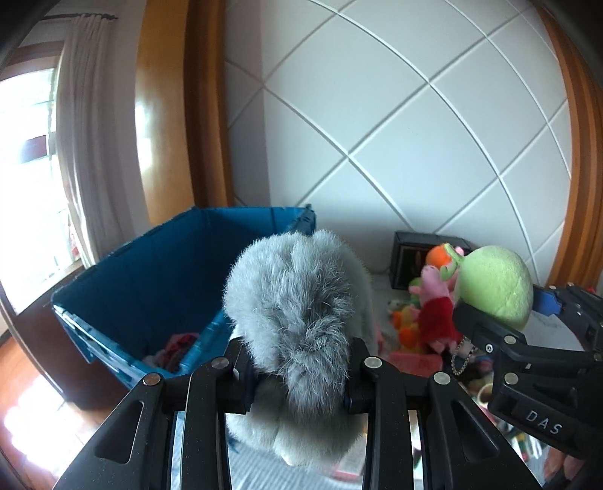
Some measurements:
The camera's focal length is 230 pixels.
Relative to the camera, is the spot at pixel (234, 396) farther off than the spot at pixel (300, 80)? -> No.
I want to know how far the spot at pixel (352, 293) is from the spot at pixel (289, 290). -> As the crow flies, the spot at pixel (352, 293) to the spot at pixel (289, 290) is 1.2 inches.
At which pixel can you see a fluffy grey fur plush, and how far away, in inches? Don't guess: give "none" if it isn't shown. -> (294, 302), 3.4 inches
